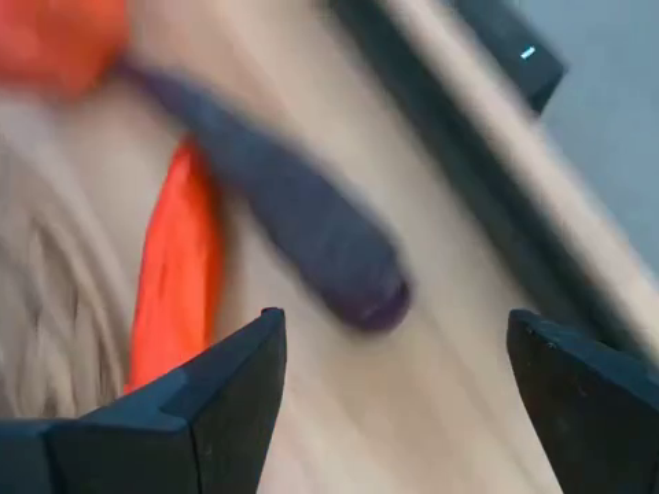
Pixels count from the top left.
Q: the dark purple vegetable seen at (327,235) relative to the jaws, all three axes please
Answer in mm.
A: Left by 23 millimeters, up by 5 millimeters, forward by 53 millimeters
